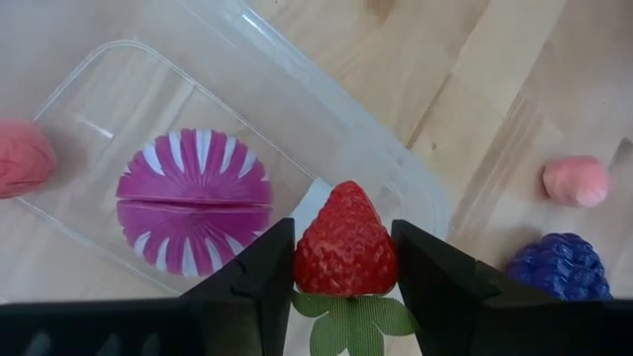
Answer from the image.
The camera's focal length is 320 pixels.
what depth is the red toy strawberry seen at (345,242) at
[mm] Number only. Answer: 87
Measure the sideways offset of the red toy strawberry seen at (345,242) from the jaws. [mm] Answer: left by 3
